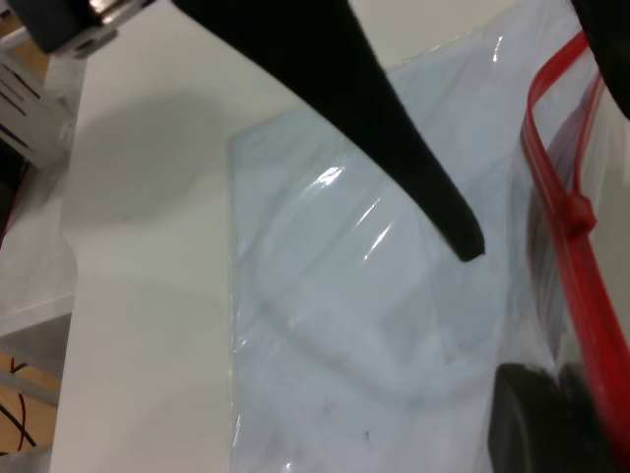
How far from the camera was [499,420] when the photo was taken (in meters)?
0.122

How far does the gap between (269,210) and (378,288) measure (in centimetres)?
9.3

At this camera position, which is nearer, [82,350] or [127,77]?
[82,350]

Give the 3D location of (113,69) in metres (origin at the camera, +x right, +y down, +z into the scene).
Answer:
(-0.168, -0.148, 0.519)

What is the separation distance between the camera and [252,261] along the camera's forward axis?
13.37 inches

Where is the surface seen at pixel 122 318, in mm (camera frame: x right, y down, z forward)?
(-113, 47, 364)

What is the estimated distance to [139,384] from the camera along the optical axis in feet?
1.089

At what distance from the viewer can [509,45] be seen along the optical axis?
0.333 meters

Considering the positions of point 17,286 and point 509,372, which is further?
point 17,286

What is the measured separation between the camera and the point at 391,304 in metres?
0.285

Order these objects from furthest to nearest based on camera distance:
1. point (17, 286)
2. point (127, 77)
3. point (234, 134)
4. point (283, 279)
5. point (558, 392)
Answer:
1. point (17, 286)
2. point (127, 77)
3. point (234, 134)
4. point (283, 279)
5. point (558, 392)

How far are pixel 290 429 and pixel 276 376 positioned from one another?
2.8cm

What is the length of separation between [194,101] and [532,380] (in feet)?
1.232

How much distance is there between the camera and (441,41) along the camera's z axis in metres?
0.357

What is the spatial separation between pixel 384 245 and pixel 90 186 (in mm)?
253

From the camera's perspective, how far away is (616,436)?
0.334ft

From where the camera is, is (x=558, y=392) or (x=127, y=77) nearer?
(x=558, y=392)

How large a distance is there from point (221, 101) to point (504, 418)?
0.352 meters

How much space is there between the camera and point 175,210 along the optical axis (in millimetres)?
392

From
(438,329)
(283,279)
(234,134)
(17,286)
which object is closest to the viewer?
(438,329)

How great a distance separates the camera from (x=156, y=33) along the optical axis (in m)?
0.516

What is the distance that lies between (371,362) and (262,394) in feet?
0.189

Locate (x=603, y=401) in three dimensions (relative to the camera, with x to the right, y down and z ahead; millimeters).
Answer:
(52, 28, 107)
